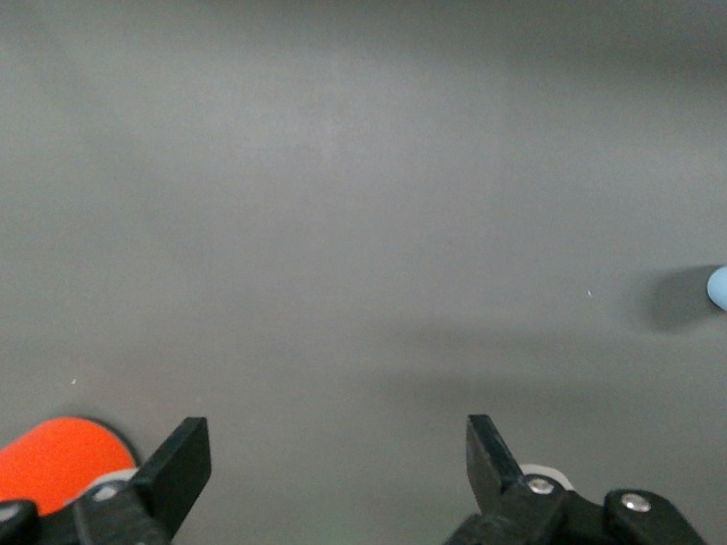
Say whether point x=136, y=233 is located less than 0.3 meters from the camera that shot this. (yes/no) No.
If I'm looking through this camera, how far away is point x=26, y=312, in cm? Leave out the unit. 61.7
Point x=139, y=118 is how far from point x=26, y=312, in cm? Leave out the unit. 32.1
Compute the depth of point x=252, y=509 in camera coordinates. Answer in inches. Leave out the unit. 25.3
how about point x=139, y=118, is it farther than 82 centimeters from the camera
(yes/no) No.
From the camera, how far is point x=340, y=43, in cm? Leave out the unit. 53.3
